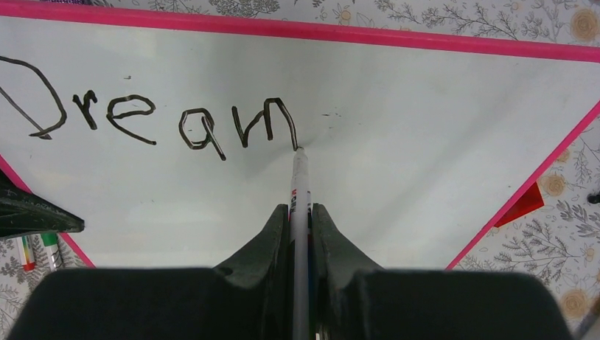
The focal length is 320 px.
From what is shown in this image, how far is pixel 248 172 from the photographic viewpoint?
20.7cm

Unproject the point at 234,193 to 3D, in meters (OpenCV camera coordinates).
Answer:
(-0.045, 0.016, 0.222)

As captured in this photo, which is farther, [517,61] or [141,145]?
[141,145]

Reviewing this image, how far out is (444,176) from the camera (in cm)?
21.5

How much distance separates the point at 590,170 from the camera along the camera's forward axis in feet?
1.32

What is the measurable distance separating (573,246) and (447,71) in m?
0.40

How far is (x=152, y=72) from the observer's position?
0.507ft

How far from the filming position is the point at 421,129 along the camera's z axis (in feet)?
0.60

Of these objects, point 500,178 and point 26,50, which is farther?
point 500,178

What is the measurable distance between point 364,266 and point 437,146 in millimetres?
140

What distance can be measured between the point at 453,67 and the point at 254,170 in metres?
0.13

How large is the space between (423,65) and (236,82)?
0.09 meters

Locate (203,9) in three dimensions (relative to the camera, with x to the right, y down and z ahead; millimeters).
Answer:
(-104, -172, 342)

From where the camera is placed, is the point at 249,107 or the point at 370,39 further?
the point at 249,107

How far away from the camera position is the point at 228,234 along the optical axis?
260mm

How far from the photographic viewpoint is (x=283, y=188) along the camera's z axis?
219 mm

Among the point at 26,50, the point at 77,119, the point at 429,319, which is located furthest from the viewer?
the point at 77,119

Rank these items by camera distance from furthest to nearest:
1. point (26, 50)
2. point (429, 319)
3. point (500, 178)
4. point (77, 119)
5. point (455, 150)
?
1. point (500, 178)
2. point (455, 150)
3. point (77, 119)
4. point (26, 50)
5. point (429, 319)

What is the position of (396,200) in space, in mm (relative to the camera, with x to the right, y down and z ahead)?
(71, 22, 231)

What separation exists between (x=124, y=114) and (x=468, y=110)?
18.8cm

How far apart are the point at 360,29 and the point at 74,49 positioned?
13.1 centimetres

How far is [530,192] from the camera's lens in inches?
14.52

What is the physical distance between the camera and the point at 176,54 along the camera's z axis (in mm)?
148
